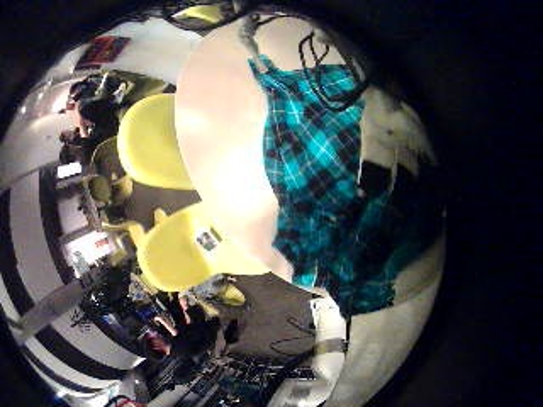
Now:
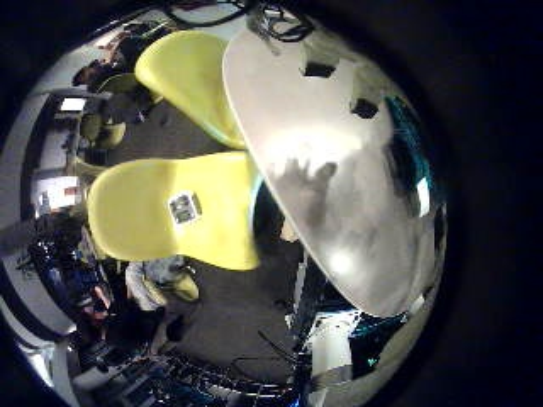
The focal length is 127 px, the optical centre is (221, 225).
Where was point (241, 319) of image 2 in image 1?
[287, 310]
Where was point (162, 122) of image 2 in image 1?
hidden
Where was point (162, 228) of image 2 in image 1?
[197, 259]
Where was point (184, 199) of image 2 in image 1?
[205, 234]
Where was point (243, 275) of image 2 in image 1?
hidden
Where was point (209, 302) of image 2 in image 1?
[254, 302]
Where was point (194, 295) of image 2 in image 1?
[241, 300]
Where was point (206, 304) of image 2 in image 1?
[252, 304]
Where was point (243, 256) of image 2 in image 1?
[262, 263]
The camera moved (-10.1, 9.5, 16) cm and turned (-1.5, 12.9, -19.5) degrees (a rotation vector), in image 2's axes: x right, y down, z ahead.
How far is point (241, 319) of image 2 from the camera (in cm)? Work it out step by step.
Same point in image 1: (287, 310)
Lens distortion: too large to triangulate
Depth by eye ~ 119.2 cm
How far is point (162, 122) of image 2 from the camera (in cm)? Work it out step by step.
Same point in image 1: hidden, so can't triangulate
Depth by eye ~ 117.0 cm
